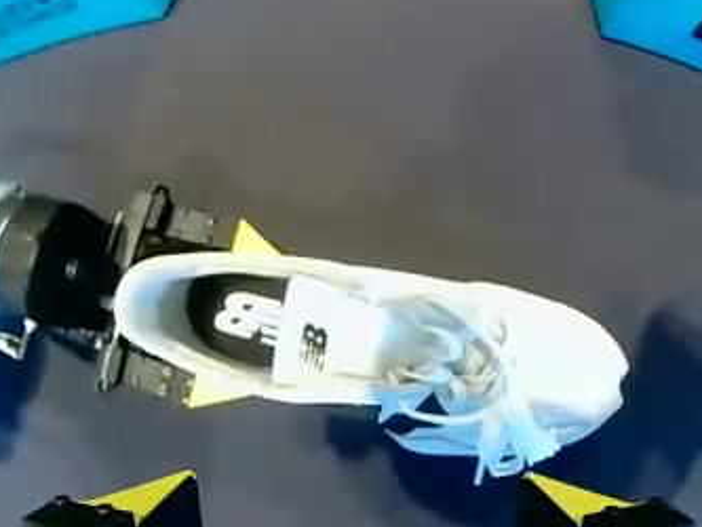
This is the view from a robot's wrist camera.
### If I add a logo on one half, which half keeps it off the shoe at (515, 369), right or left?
Left.

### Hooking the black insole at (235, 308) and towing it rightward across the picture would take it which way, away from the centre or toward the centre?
Toward the centre.

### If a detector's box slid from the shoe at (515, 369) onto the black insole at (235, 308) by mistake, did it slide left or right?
Left.

